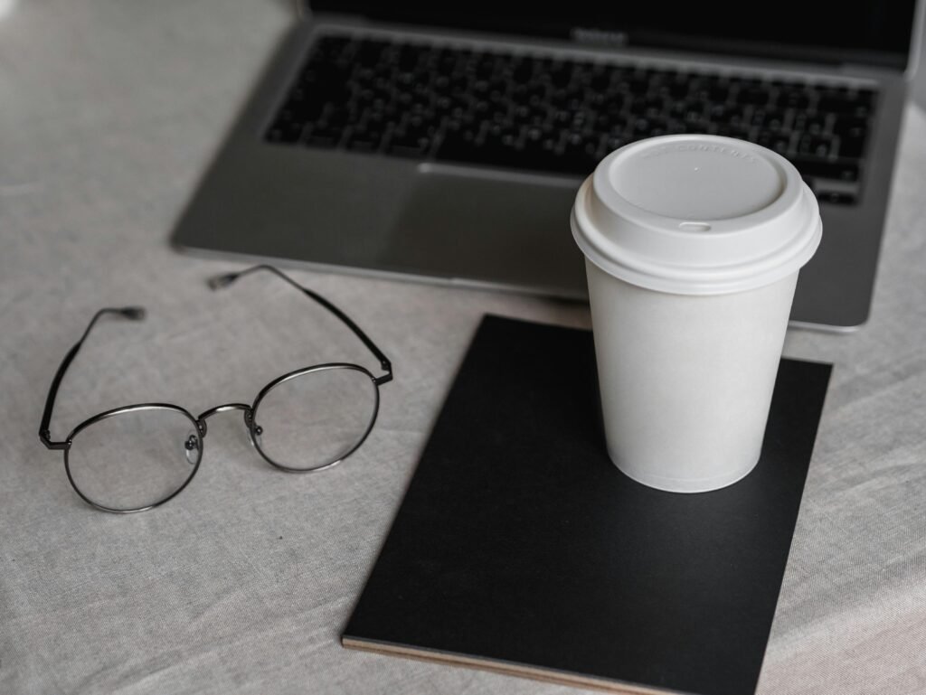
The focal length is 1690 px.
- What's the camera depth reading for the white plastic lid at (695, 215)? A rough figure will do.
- ~562 mm
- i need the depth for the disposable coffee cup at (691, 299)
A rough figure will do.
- ~566 mm
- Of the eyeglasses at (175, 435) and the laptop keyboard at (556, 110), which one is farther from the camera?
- the laptop keyboard
